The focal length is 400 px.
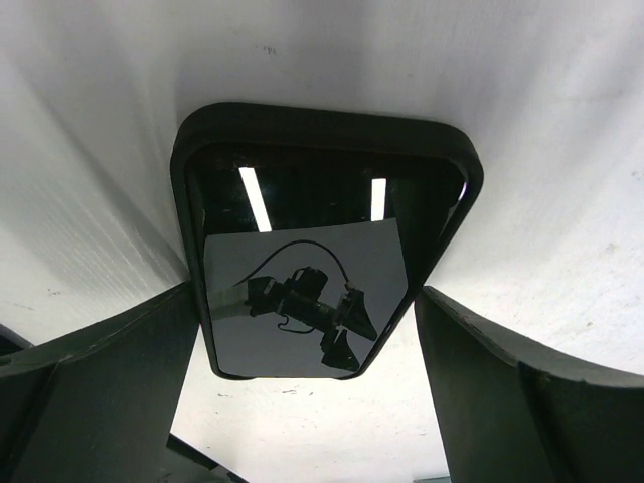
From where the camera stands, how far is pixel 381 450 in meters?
0.437

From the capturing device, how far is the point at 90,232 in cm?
12.1

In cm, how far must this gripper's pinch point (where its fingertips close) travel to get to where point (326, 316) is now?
1.2

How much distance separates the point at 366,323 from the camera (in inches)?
6.15

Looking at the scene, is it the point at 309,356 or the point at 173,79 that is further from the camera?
the point at 309,356

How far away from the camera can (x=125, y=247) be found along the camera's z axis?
12.8 centimetres

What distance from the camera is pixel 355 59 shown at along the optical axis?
3.26 inches

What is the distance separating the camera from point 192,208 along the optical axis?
10.2 centimetres

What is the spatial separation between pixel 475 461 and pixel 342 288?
0.208 ft

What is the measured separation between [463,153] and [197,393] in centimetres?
22.3

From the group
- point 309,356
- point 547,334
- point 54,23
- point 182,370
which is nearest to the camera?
point 54,23

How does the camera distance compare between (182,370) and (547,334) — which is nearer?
(182,370)

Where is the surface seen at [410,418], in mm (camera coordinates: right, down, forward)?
(75, 144, 329)

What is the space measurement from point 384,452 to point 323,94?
45.6 centimetres

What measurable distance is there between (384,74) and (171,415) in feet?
0.382

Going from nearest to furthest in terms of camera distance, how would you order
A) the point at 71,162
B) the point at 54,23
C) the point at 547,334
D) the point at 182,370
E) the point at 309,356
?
1. the point at 54,23
2. the point at 71,162
3. the point at 182,370
4. the point at 309,356
5. the point at 547,334

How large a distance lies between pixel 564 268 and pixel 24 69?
0.179 metres

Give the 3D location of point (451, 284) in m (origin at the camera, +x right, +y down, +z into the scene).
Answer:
(0.053, 0.015, 0.159)

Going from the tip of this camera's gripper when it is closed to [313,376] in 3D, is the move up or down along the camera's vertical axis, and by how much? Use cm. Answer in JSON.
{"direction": "down", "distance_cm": 4.8}

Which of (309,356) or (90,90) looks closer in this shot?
(90,90)

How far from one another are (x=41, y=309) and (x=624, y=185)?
0.695ft

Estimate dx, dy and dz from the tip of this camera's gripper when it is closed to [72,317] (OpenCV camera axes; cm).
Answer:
(-9.8, 1.3, 1.4)

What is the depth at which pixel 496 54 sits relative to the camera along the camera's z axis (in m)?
0.083

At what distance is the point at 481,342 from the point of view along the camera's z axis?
9.0cm

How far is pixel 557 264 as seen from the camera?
0.497 feet

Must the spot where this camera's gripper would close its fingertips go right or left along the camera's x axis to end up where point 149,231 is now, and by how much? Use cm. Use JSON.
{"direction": "left", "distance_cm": 4.8}

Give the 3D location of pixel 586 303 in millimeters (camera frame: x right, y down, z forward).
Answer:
(122, 26, 180)
